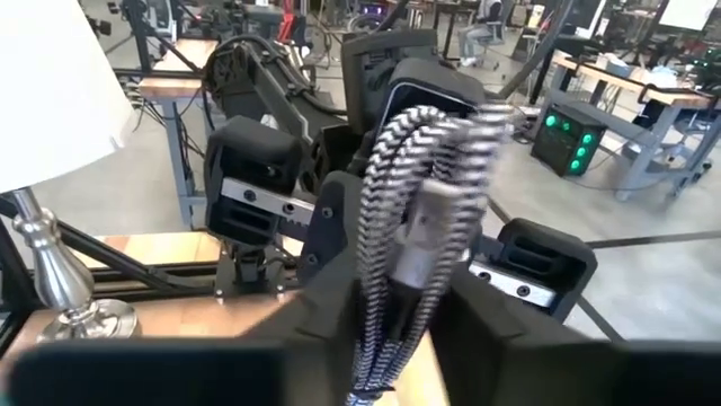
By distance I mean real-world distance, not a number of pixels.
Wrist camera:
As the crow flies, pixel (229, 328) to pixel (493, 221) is 2230mm.
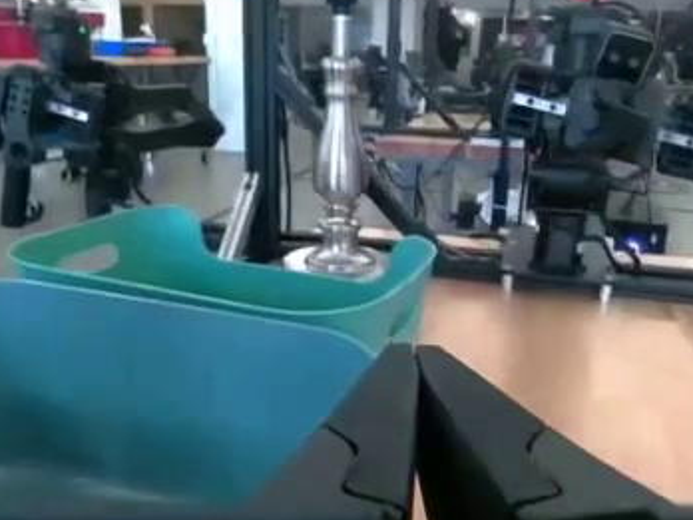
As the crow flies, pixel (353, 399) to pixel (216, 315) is 267mm.
